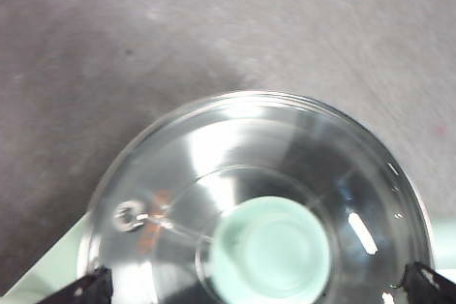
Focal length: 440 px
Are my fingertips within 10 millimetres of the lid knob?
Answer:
Nope
